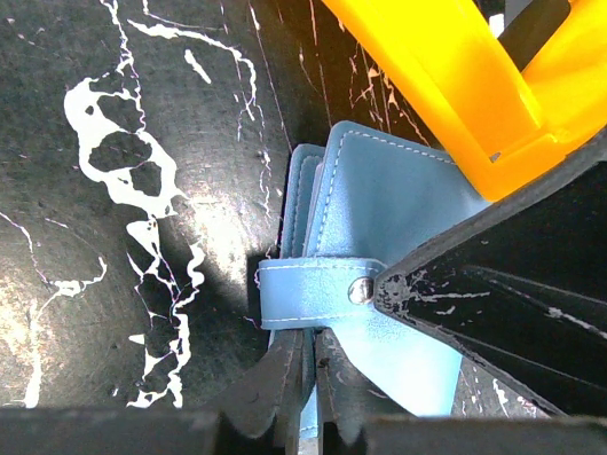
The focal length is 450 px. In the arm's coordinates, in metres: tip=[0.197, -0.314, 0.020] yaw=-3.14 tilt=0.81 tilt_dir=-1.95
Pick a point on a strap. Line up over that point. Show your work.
Strap: pixel (305, 291)
Spot straight below the gripper: (307, 337)
Error right in the picture ≈ -0.004 m
Error up in the picture ≈ 0.016 m
Picture right, in the arm's axes = (cos(yaw), sin(yaw)) = (cos(-3.14), sin(-3.14)) = (-1.000, -0.002)
Picture up, in the arm's axes = (-sin(yaw), cos(yaw)) = (0.002, -1.000)
Move = error right * picture right + error up * picture up = -0.004 * (-1.000, -0.002) + 0.016 * (0.002, -1.000) = (0.004, -0.016) m
Goal = tip + move = (0.197, -0.314) + (0.004, -0.016) = (0.201, -0.330) m
Length of the move = sqrt(0.004^2 + (-0.016)^2) = 0.016 m
Lined up to begin with (within 0.02 m)? 0.016 < 0.02, so yes
